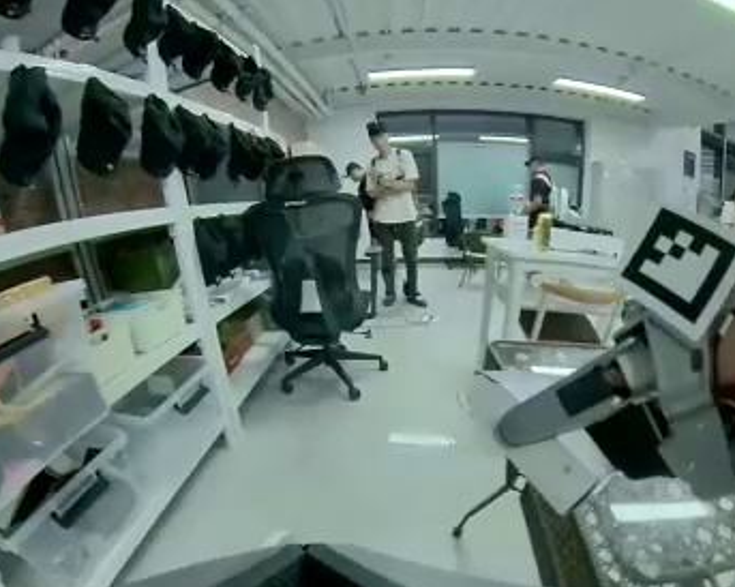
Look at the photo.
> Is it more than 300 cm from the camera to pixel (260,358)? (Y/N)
N
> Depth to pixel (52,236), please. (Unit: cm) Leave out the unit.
51.7
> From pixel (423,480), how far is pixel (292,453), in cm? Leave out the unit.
55.1
